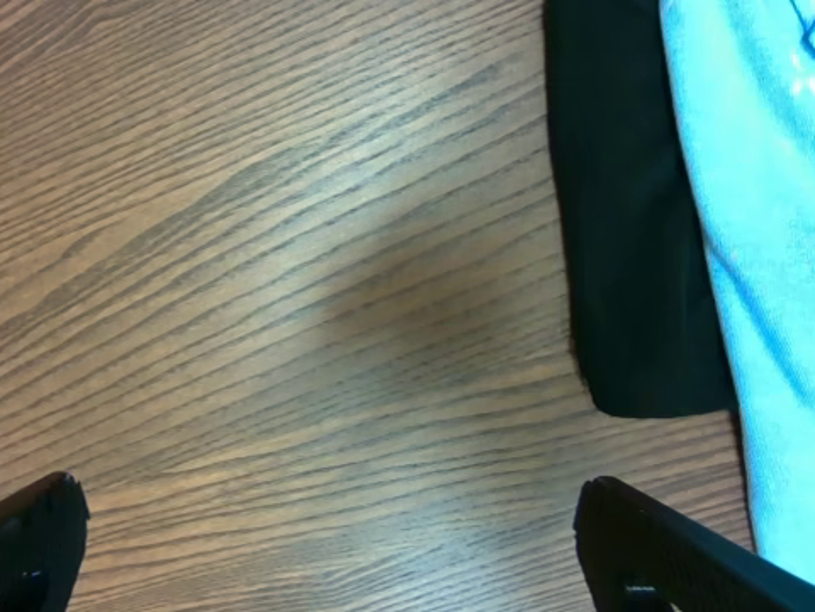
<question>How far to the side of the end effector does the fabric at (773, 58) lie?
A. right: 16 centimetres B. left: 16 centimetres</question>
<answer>A</answer>
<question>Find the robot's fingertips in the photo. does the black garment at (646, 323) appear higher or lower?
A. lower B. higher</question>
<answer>B</answer>
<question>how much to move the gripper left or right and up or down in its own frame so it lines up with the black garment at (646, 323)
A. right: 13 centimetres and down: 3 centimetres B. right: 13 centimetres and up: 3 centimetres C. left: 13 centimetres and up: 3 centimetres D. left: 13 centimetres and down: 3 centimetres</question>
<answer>A</answer>
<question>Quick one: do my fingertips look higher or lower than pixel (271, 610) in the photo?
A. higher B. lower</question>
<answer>A</answer>
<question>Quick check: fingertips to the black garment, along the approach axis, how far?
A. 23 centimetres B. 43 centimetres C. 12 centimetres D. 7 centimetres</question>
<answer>C</answer>
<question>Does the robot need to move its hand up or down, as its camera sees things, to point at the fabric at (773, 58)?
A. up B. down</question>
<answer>A</answer>
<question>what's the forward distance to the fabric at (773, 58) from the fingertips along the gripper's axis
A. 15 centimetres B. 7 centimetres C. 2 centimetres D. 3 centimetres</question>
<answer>A</answer>
